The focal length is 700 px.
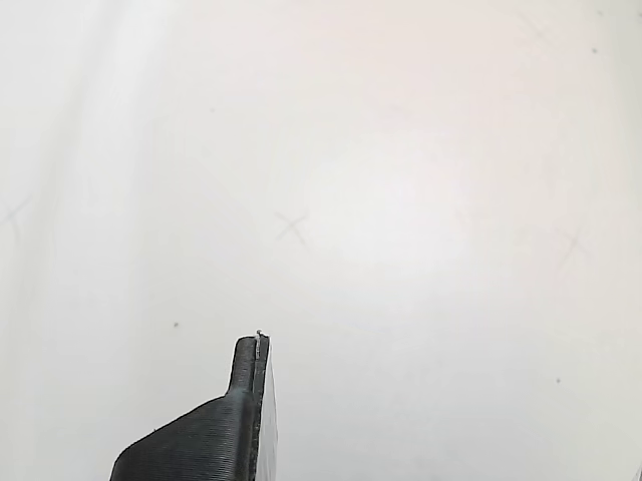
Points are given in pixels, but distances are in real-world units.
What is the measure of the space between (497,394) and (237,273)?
99mm

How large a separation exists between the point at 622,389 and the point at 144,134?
20.5cm

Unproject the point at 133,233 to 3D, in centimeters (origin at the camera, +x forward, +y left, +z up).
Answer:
(23.5, 7.3, 0.3)

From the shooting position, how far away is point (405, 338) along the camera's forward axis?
23.3 centimetres

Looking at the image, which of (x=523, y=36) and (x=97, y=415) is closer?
(x=97, y=415)

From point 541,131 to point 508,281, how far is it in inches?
2.77

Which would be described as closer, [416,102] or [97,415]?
[97,415]

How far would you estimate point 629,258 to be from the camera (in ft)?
0.84

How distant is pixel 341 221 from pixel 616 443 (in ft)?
0.43

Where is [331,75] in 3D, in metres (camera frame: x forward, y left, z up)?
(0.271, 0.003, 0.067)

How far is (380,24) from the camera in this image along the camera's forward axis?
28.5cm

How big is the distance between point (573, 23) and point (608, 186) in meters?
0.09

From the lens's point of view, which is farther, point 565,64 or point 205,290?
point 565,64

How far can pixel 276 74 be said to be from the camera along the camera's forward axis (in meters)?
0.27

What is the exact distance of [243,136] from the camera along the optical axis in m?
0.26

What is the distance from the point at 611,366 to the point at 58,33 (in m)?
0.27

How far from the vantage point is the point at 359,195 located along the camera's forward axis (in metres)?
0.25

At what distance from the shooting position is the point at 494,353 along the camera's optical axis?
0.769 feet

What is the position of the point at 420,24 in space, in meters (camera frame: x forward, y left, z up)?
(0.288, -0.035, 0.096)

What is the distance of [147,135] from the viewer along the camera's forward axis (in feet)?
0.82

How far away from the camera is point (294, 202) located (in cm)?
24.7
